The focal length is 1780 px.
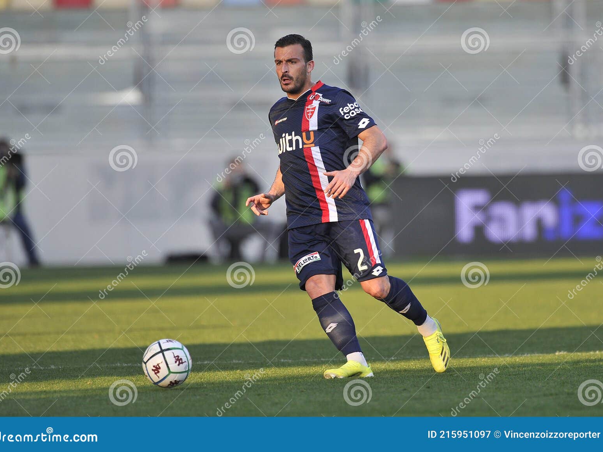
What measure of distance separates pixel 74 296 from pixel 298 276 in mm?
14555

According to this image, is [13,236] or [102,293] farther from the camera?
[13,236]

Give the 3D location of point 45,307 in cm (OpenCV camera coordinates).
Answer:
(-320, 102, 2220)

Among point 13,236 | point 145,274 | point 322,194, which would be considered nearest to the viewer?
point 322,194

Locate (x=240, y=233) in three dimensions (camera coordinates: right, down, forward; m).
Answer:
(-1.33, 0.17, 38.65)

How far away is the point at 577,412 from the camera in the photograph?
8392mm

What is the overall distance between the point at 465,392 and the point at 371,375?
1.27m

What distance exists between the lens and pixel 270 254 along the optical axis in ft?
134

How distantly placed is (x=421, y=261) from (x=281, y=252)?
17.2ft

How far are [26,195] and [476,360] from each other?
3101 cm

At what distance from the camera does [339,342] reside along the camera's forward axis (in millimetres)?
10774

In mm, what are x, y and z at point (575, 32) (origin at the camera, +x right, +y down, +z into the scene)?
(7251, -5130, 47040)

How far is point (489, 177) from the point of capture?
34629 mm

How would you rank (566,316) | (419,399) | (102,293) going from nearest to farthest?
(419,399) → (566,316) → (102,293)

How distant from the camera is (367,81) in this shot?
47.2 m

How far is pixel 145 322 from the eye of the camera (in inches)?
740

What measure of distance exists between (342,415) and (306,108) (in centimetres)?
299

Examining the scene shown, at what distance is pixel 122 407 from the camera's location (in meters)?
9.15

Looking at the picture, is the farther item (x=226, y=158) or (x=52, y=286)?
(x=226, y=158)

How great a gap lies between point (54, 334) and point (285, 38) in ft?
22.3

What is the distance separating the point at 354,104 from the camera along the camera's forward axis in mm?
11008

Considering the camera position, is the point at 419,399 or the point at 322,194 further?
the point at 322,194

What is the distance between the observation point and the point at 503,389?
9.77 metres
